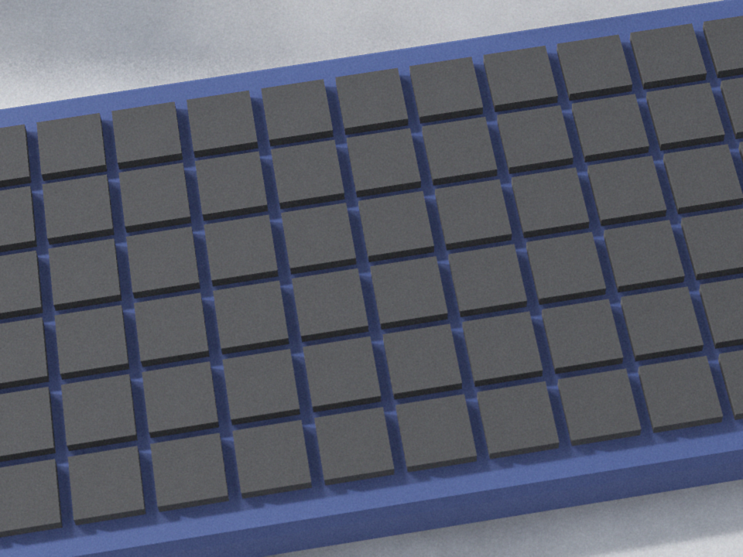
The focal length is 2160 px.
[INFO] range to the spot at pixel (642, 115) (centimetres): 54
[INFO] the spot at pixel (429, 212) depth (from camera) (centimetres): 53
[INFO] the spot at pixel (370, 347) depth value (centimetres): 51
[INFO] the spot at pixel (713, 210) z distance from camera (centimetres): 53
[INFO] distance from the spot at pixel (370, 347) to the spot at pixel (642, 115) (centimetres): 10
